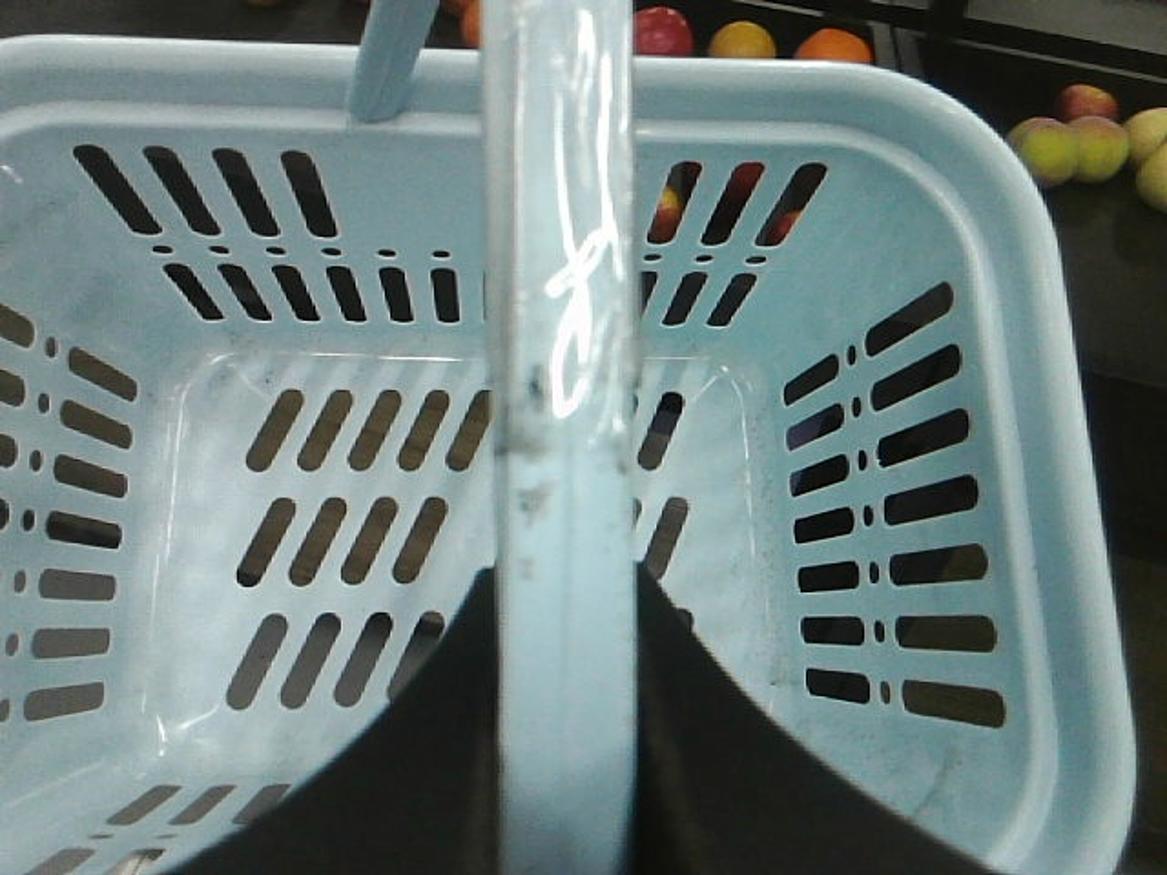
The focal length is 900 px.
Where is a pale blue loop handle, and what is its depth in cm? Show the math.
Pixel: (564, 274)
Endpoints: (495, 438), (631, 435)
Apparent size = sqrt((631 - 495)^2 + (438 - 435)^2) = 136 px
Actual size: about 1.3 cm
Depth = focal length * actual size / apparent size = 900 * 1.3 / 136 = 8.6 cm
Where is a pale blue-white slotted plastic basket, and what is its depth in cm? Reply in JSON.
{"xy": [803, 92], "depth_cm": 21.5}
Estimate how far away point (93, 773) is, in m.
0.275
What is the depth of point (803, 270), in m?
0.280
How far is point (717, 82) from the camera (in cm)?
21.4
